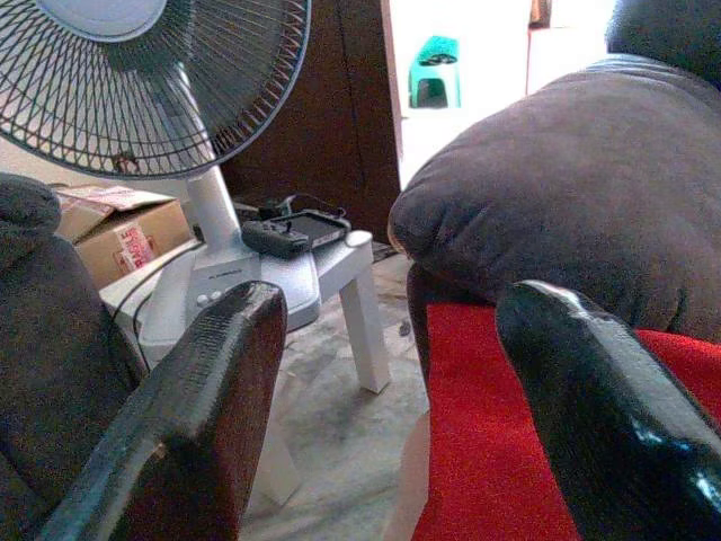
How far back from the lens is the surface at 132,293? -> ~71.6 cm
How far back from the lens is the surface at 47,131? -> ~42.1 cm
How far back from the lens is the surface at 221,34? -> ~42.6 cm
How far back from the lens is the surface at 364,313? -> ~81.6 cm
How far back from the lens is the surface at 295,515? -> ~73.6 cm
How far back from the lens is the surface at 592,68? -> ~66.6 cm
